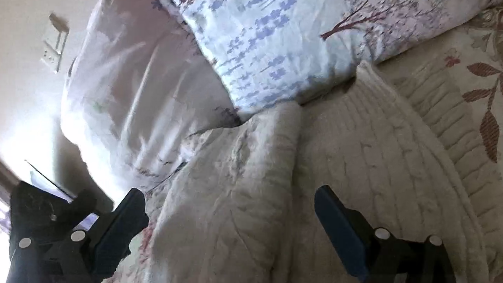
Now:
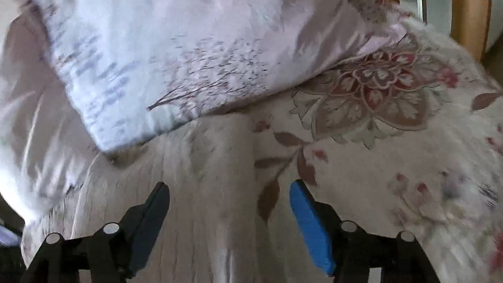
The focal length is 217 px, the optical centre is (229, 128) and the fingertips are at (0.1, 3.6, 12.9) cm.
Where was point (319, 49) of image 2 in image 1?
out of view
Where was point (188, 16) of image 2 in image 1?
out of view
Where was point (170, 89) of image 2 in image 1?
[354, 9]
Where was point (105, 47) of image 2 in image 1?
out of view
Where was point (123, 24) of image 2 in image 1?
out of view
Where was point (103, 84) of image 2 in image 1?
[255, 11]
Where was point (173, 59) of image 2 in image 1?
out of view
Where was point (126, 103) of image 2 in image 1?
[290, 32]
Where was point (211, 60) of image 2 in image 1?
out of view
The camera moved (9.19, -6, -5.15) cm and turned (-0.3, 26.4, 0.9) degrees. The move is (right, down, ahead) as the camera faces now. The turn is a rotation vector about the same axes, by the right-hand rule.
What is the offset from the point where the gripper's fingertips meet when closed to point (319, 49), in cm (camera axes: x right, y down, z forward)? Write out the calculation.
In image 1: out of view, so can't triangulate
Depth: about 19.6 cm
Right of the camera: about 9.1 cm
Down from the camera: about -8.0 cm
Offset = (right, down, depth) - fingertips = (9.1, -8.0, 19.6) - (0.1, 3.6, 12.9) = (9.0, -11.6, 6.7) cm
Between the fingers? no
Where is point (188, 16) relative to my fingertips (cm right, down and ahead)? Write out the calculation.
In image 1: out of view, so can't triangulate
Depth: about 18.3 cm
Right of the camera: about -3.9 cm
Down from the camera: about -10.6 cm
Offset = (right, down, depth) - fingertips = (-3.9, -10.6, 18.3) - (0.1, 3.6, 12.9) = (-4.0, -14.2, 5.4) cm
Between the fingers? no
